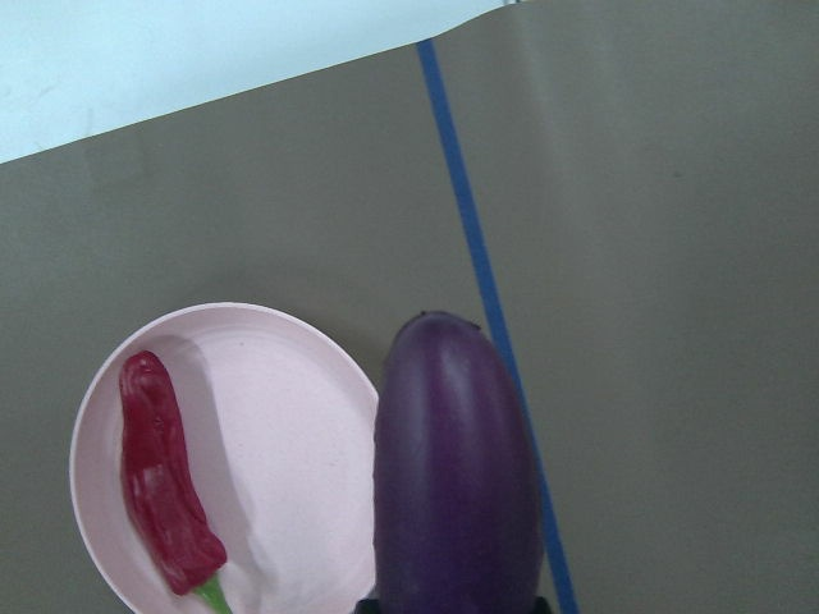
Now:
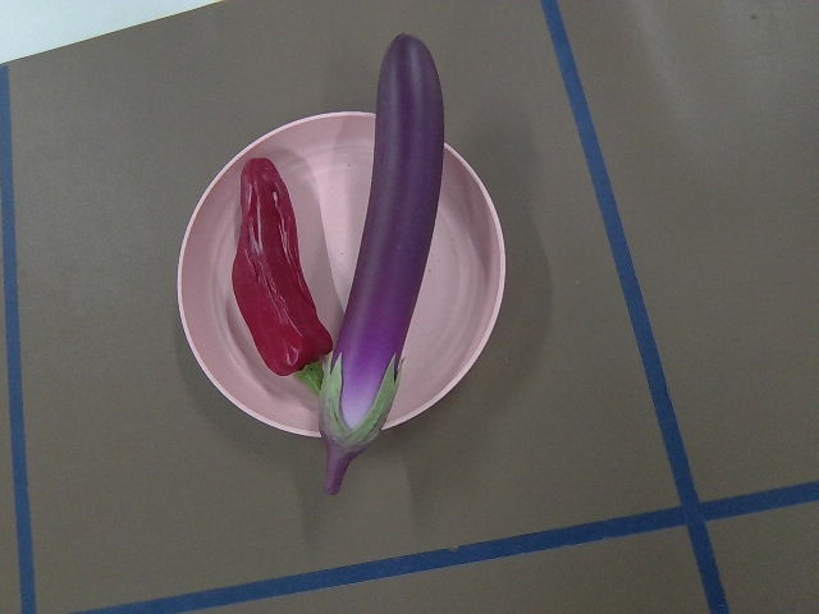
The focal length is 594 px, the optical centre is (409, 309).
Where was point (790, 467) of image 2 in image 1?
out of view
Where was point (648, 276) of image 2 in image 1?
hidden
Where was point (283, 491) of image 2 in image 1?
out of view
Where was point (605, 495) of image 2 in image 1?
out of view
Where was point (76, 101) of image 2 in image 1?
out of view
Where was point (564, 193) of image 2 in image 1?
hidden
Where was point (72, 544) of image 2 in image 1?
out of view
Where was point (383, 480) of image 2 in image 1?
out of view
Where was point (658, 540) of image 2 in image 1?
out of view
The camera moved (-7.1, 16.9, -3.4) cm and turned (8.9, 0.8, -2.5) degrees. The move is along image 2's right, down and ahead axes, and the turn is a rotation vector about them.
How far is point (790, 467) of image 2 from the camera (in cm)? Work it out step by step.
In image 1: out of view, so can't triangulate
Estimated depth ≈ 32.6 cm
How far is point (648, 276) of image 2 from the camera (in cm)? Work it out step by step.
In image 1: hidden, so can't triangulate
Estimated depth ≈ 35.6 cm
